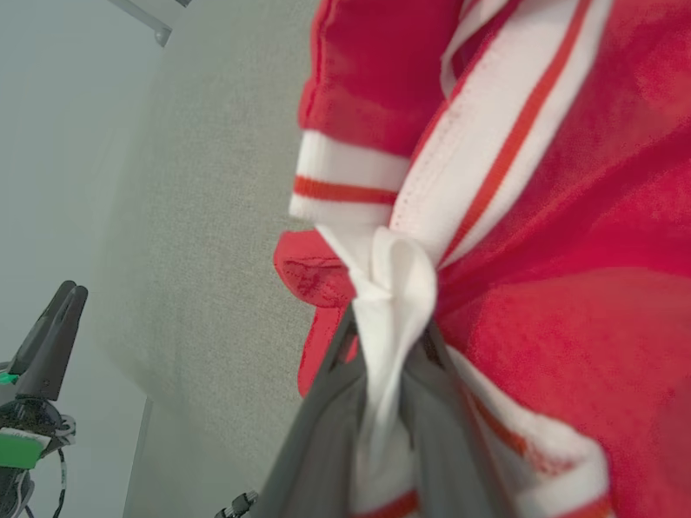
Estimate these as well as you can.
the spot at 198,43 depth estimate: 48 centimetres
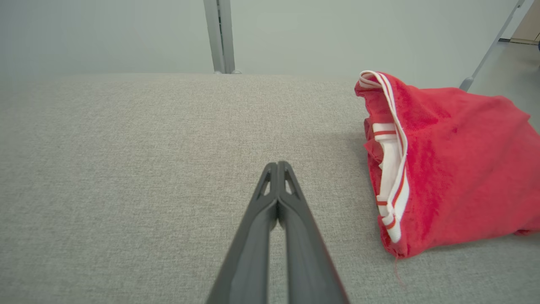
the spot at 234,163 depth estimate: 22 centimetres
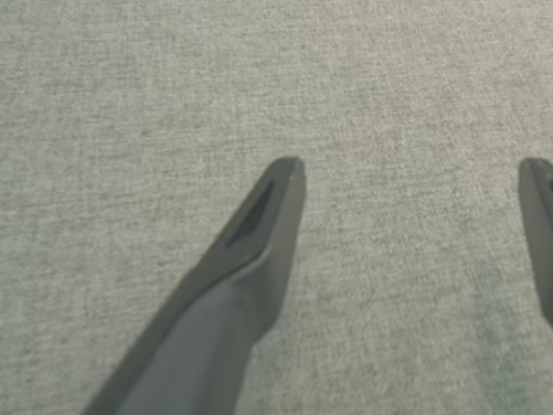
the spot at 266,373 depth estimate: 11 centimetres
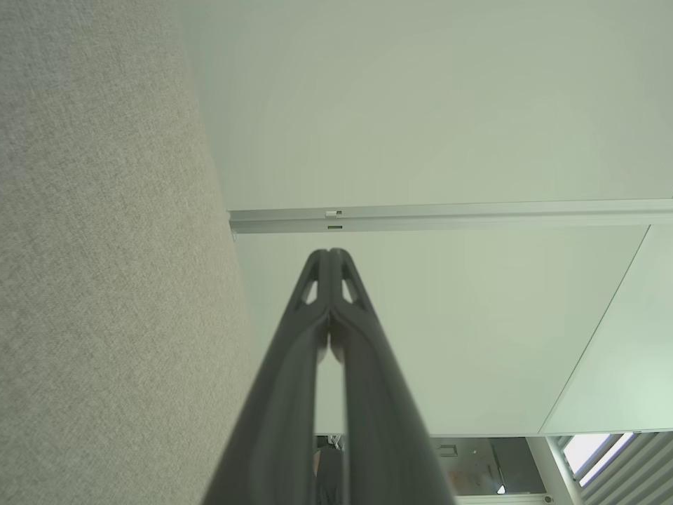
the spot at 149,45 depth estimate: 24 centimetres
